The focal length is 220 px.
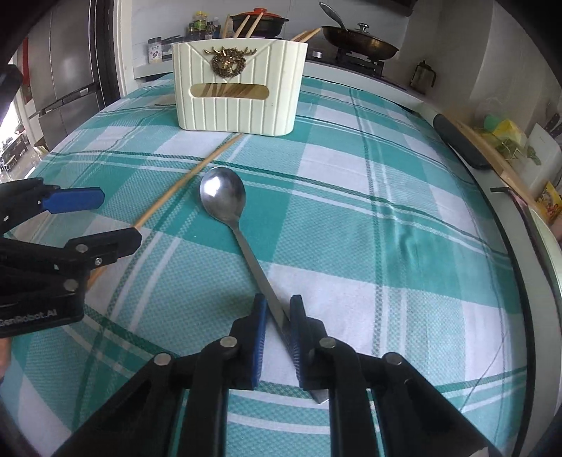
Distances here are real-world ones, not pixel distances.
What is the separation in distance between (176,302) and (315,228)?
11.4 centimetres

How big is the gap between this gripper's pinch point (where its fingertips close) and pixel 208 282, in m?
0.046

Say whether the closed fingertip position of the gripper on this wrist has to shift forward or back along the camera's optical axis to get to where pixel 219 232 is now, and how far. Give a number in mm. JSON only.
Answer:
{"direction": "forward", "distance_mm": 25}

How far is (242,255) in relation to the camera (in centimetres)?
14.6

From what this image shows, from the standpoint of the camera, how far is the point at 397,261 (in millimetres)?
156

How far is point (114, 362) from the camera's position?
0.088 meters

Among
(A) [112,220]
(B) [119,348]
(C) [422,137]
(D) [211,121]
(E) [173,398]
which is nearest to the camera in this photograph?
(E) [173,398]

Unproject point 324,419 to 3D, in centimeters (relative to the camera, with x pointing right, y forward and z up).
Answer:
(2.6, 8.9, -9.8)

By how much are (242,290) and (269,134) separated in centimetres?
19.9

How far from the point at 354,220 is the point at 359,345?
103 millimetres

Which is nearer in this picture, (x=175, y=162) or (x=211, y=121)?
(x=175, y=162)

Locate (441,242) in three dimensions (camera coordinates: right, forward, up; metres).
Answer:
(0.170, 0.175, 0.000)

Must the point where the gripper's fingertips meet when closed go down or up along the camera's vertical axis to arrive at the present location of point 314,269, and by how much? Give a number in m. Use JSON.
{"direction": "up", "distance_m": 0.019}

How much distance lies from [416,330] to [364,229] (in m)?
0.094

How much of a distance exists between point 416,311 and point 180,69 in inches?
13.23

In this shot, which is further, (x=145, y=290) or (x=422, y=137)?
(x=422, y=137)

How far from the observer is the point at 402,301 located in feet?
0.446

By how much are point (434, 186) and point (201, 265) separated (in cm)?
30.4

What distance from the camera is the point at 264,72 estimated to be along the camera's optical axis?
17.8 cm

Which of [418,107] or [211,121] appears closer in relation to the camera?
[211,121]

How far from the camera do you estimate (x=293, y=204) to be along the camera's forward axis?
17.8 centimetres

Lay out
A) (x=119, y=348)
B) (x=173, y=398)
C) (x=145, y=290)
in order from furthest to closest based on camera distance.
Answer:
1. (x=145, y=290)
2. (x=119, y=348)
3. (x=173, y=398)

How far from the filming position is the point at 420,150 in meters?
0.307

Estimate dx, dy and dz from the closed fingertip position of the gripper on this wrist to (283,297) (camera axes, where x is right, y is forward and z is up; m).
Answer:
(0.003, 0.002, 0.003)

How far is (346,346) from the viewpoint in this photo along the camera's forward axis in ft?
0.245

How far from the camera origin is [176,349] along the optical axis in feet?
0.340

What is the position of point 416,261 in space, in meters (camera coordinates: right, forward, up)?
(0.120, 0.158, -0.016)
